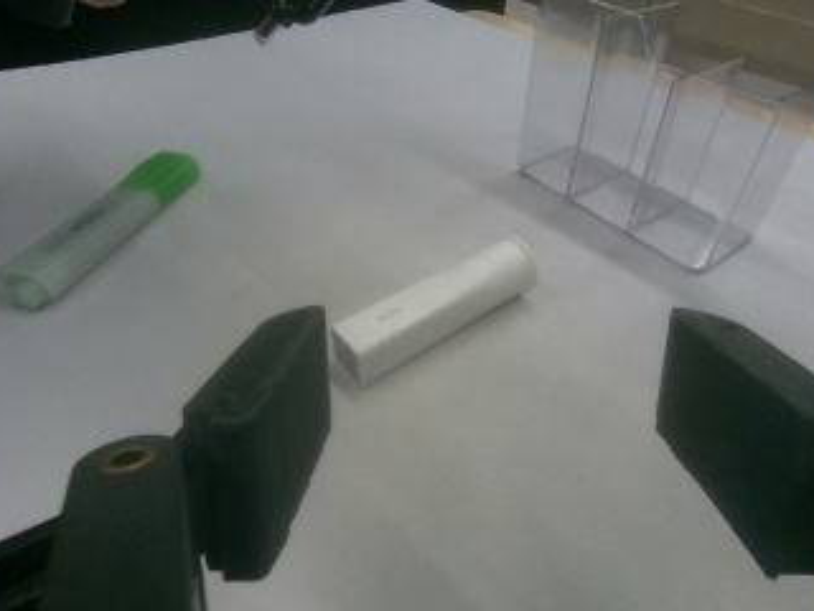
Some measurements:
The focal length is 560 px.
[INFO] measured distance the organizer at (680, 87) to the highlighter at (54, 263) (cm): 27.3
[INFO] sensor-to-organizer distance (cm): 23.2
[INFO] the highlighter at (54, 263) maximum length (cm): 11.7
